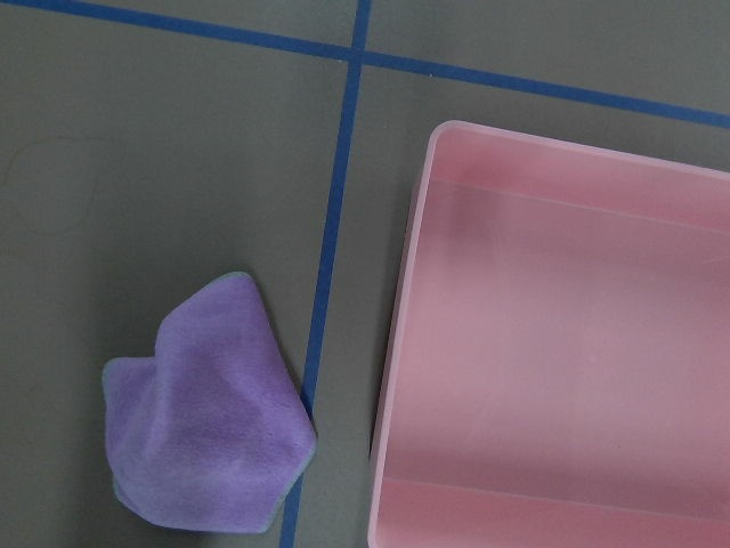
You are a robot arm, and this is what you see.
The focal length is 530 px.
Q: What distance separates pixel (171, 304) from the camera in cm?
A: 37.3 cm
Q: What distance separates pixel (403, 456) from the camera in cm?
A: 38.1 cm
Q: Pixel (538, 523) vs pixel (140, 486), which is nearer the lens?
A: Pixel (140, 486)
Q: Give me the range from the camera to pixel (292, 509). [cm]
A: 37.3 cm
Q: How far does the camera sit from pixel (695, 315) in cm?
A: 40.1 cm
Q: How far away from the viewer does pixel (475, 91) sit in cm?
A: 39.4 cm
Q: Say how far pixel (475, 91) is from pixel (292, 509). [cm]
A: 33.1 cm
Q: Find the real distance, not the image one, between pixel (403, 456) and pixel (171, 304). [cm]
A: 19.8 cm
